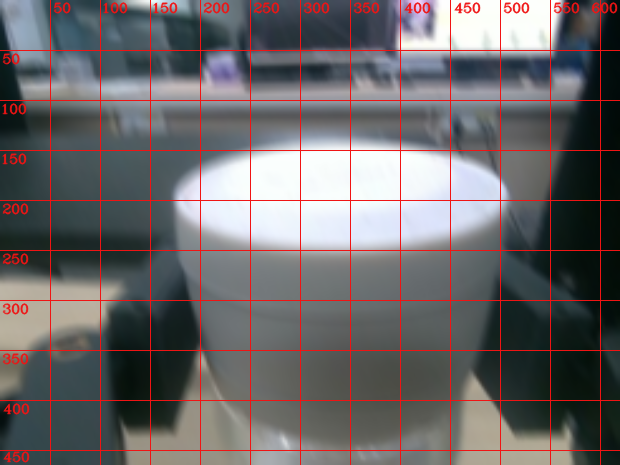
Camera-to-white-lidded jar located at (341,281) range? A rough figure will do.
5 cm
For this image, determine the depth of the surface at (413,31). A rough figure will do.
172 cm
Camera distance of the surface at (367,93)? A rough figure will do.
144 cm
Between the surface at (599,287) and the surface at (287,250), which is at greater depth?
The surface at (599,287)
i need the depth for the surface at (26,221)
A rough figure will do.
18 cm
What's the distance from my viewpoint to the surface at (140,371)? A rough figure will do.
7 cm
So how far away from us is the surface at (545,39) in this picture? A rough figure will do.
159 cm
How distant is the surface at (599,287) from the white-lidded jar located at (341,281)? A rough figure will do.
140 cm
